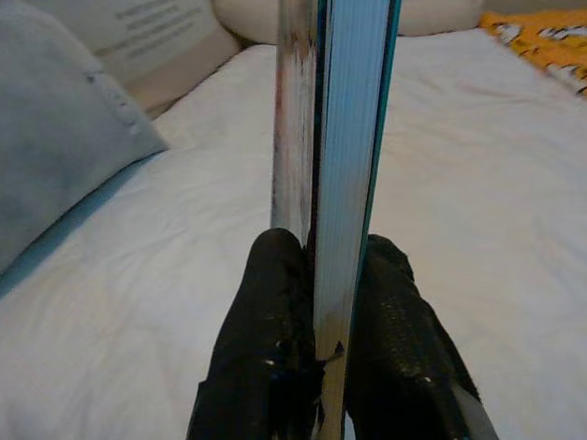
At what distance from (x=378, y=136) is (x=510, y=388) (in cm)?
26.8

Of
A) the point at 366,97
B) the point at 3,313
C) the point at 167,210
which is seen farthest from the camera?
the point at 167,210

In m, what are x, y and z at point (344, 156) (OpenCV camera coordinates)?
(0.008, -0.010, 0.062)

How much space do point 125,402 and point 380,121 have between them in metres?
0.30

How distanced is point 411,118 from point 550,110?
0.680 ft

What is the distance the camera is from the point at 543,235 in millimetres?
366

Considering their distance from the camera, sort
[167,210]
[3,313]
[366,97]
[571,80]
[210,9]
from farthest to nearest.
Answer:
1. [210,9]
2. [571,80]
3. [167,210]
4. [3,313]
5. [366,97]

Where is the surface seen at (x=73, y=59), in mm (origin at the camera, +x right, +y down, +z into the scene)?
(-263, -192, 451)

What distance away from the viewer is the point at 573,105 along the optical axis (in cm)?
58.5

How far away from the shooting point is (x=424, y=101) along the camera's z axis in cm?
66.2

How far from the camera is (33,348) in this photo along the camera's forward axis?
315 mm

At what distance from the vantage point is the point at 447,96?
670mm

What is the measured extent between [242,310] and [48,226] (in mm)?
409

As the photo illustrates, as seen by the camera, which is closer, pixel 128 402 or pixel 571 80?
pixel 128 402

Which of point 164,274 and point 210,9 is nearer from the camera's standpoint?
point 164,274

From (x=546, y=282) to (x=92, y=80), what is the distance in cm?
52.9

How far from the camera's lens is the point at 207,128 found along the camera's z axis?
66.3cm

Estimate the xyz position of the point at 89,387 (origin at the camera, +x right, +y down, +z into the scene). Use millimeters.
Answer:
(-155, 127, 289)

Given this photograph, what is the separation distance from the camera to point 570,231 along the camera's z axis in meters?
0.36

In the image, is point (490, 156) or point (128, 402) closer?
point (128, 402)

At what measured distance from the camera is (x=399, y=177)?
0.47 m

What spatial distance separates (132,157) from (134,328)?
279 mm

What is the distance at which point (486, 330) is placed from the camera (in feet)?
0.96
